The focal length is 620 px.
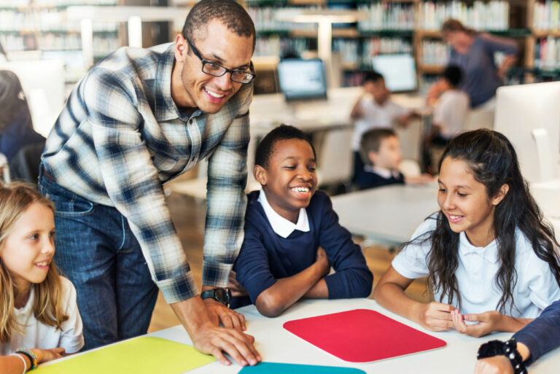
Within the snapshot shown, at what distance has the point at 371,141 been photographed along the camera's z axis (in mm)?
3822

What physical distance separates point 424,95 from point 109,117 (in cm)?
638

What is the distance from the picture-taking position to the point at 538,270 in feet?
4.61

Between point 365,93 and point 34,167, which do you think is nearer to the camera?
point 34,167

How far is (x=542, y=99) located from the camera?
7.06 ft

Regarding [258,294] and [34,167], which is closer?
[258,294]

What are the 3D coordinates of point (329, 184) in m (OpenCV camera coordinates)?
(0.38, -0.02, 4.73)

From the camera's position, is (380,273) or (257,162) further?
(380,273)

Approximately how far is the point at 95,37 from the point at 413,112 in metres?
3.47

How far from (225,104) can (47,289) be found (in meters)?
0.60

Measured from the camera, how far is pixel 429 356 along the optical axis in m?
1.23

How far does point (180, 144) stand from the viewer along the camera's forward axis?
1504 mm

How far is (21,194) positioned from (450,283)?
1.02 meters

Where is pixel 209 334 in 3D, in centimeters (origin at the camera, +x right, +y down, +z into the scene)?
(-14, 30, 125)

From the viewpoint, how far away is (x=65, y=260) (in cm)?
158

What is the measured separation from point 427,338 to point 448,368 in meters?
0.14

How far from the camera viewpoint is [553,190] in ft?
6.77

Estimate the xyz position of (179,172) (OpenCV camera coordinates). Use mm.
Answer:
(-260, -38, 1611)

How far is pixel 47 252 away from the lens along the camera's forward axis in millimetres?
1359

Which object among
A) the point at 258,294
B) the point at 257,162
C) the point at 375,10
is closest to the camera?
the point at 258,294

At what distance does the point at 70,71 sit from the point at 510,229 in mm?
3304

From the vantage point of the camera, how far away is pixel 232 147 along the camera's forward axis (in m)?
1.59

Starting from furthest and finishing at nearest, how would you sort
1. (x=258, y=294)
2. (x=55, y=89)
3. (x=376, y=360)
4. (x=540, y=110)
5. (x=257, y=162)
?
(x=55, y=89)
(x=540, y=110)
(x=257, y=162)
(x=258, y=294)
(x=376, y=360)
